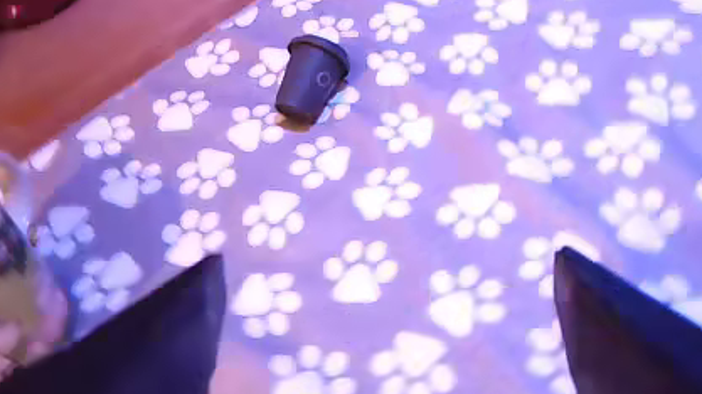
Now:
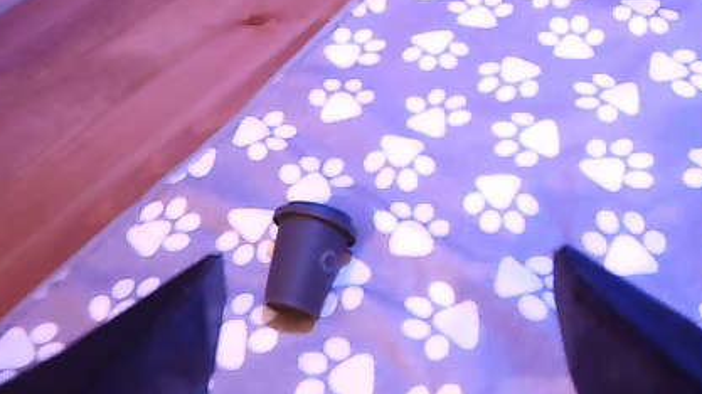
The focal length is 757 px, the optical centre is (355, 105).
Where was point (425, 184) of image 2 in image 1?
[413, 38]
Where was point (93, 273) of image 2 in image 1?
[158, 86]
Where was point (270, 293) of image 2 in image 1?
[278, 98]
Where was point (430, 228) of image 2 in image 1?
[410, 67]
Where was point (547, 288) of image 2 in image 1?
[488, 110]
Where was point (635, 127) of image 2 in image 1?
[592, 4]
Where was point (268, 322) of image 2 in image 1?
[278, 123]
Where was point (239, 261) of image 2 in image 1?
[264, 84]
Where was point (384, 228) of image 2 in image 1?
[374, 65]
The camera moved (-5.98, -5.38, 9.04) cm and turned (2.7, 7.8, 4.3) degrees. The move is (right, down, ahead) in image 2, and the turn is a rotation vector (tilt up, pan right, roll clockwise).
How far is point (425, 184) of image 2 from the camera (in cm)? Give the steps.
Same point in image 1: (413, 38)
Lens distortion: small
Without the rotation = (413, 38) rotated by (-2.7, -7.8, -4.3) degrees = (306, 74)
Parallax in x = 306 - 425 = -119 px
Pixels from centre = 306 - 355 = -49 px
Depth = (focal length * move right - pixels from centre * move ahead) / parallax = (757 * (-5.98) - (-49) * 9.04) / (-119) = (-4526.86 - (-442.96)) / (-119) = -4083.9 / (-119) = 34.3 cm
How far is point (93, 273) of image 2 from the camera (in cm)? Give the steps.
Same point in image 1: (158, 86)
Lens distortion: small
Without the rotation = (158, 86) rotated by (-2.7, -7.8, -4.3) degrees = (44, 141)
Parallax in y = 141 - 273 = -132 px
Pixels from centre = 141 - 105 = 36 px
Depth = (focal length * move down - pixels from centre * move ahead) / parallax = (757 * (-5.38) - 36 * 9.04) / (-132) = (-4072.66 - 325.44) / (-132) = -4398.1 / (-132) = 33.3 cm
